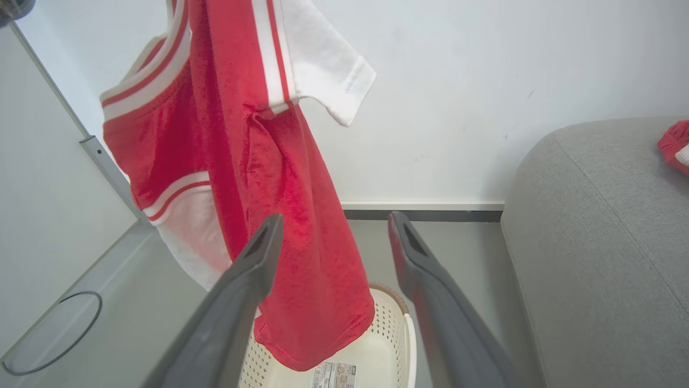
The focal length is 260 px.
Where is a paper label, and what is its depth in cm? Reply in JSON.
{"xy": [334, 373], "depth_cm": 46.3}
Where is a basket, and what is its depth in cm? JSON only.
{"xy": [381, 352], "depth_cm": 47.6}
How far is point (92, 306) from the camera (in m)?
0.75
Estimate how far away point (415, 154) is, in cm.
67.2
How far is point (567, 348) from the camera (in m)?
0.31
